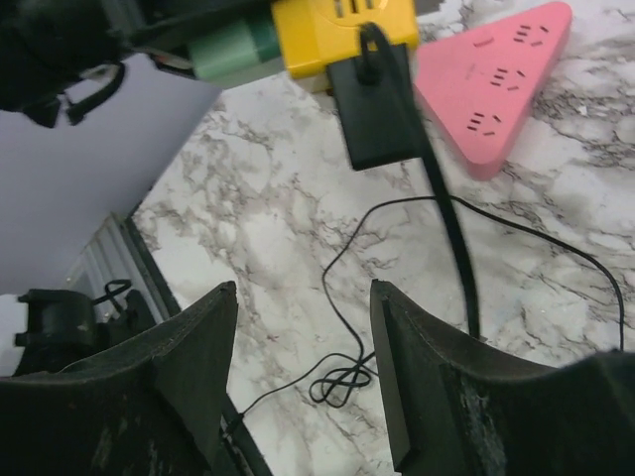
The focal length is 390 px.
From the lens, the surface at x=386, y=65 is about 0.149 m away.
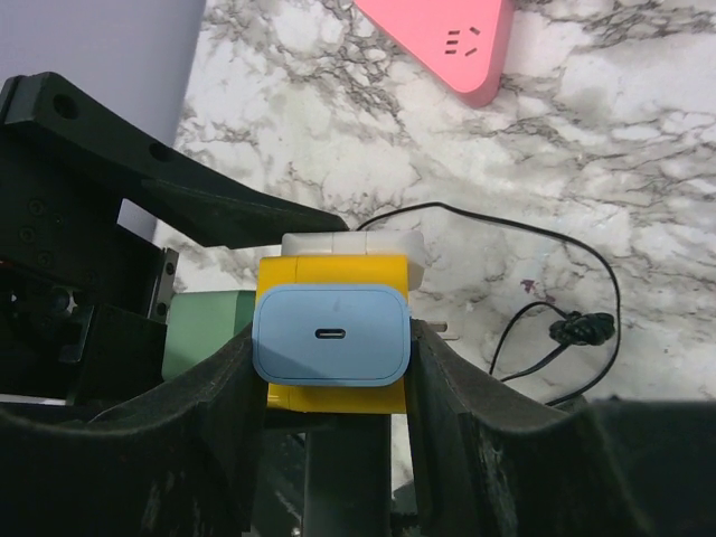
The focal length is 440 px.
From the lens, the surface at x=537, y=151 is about 0.290 m away.
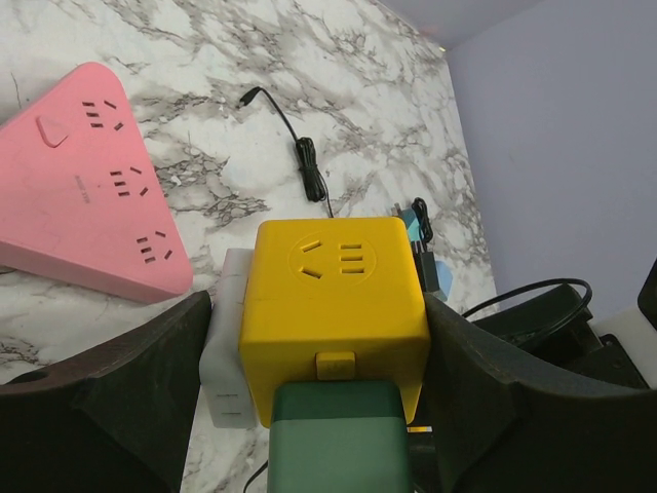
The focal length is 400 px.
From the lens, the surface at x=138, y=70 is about 0.295 m away.
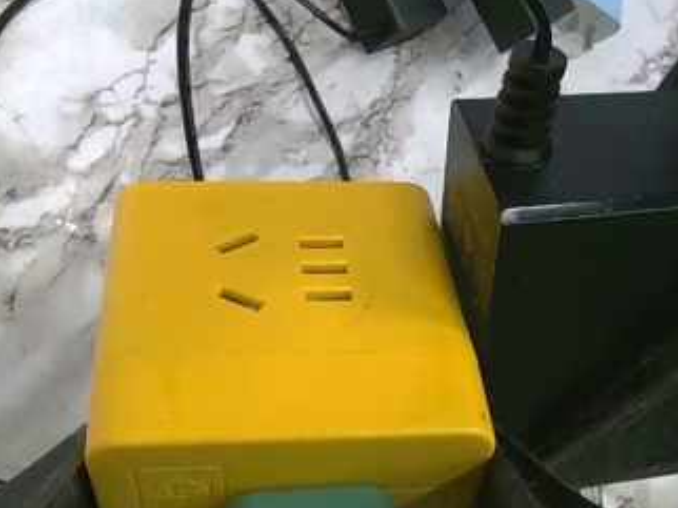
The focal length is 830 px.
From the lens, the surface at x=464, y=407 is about 0.118 m away.
